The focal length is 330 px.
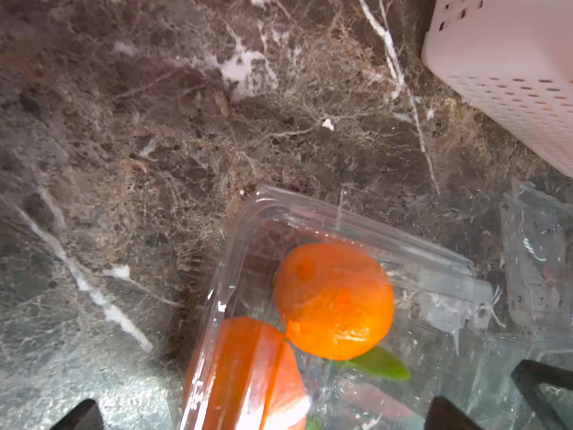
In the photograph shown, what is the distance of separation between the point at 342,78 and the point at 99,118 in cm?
14.2

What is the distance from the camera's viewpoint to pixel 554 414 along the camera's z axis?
22.0 cm

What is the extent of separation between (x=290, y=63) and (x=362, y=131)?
0.217ft

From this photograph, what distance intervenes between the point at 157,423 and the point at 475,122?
31.7 centimetres

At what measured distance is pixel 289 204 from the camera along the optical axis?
0.656 ft

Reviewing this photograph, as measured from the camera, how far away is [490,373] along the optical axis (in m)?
0.372

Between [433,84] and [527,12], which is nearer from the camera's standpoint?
[527,12]

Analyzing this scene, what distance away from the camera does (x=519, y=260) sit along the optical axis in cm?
37.5

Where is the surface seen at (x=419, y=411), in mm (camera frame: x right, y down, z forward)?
(119, 168, 305)

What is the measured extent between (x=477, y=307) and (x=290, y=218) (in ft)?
0.807

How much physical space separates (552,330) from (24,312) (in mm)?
563

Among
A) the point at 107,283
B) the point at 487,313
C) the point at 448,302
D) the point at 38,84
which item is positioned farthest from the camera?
the point at 487,313

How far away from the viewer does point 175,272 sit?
16.5 centimetres

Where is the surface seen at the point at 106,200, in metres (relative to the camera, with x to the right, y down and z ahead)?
(-0.082, -0.006, 0.144)

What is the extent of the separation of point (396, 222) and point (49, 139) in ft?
0.728

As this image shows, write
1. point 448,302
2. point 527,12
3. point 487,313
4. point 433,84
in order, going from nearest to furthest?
point 527,12 → point 433,84 → point 448,302 → point 487,313

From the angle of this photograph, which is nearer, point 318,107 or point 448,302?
point 318,107

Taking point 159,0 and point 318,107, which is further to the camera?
point 318,107

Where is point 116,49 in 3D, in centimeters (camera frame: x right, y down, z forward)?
(-7.4, -6.7, 14.1)

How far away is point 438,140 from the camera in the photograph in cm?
27.4

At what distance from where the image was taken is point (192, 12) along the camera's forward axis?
157 mm

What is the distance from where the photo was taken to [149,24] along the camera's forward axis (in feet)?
0.483

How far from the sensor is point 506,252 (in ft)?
1.174
